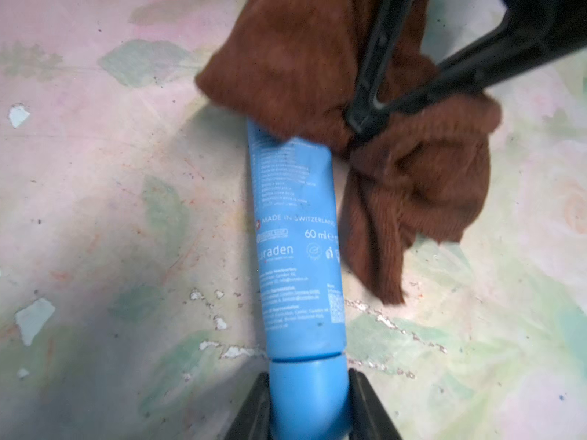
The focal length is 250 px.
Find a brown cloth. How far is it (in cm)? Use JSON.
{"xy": [280, 72], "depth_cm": 8.8}
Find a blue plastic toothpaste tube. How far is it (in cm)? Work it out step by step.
Location: (292, 167)
Edge pixels: (259, 283), (340, 276)
Apparent size = √((340 - 259)² + (283 - 276)²) = 81 px
Physical size ≈ 2.9 cm
Distance from the camera = focal length · physical size / apparent size = 250 · 2.9 / 81 = 9.0 cm
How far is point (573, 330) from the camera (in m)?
0.115
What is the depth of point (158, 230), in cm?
11.0
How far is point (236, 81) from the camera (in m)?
0.089
